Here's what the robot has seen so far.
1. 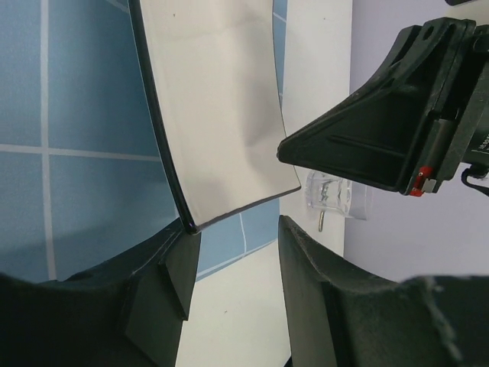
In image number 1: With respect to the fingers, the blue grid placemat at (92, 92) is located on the left.
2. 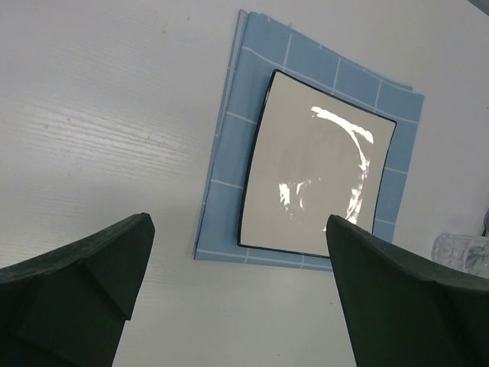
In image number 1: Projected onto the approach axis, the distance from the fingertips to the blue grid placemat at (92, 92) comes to 4.6 centimetres.
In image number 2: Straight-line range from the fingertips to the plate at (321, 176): 27.7 centimetres.
